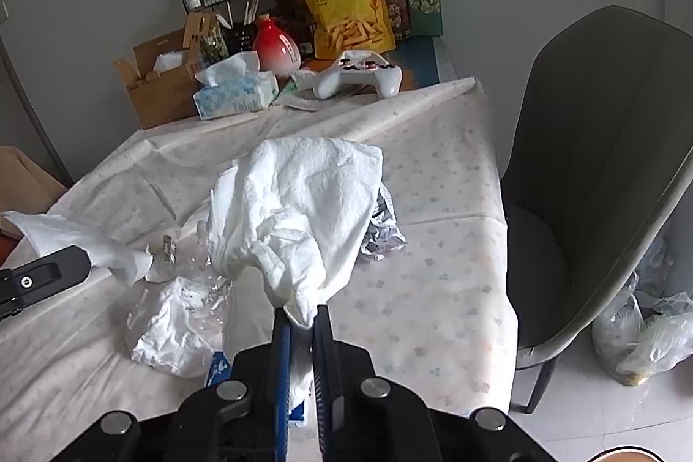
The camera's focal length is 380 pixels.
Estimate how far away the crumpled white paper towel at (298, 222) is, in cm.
14.2
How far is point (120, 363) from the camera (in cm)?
29.9
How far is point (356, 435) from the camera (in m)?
0.070
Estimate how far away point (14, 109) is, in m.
1.469
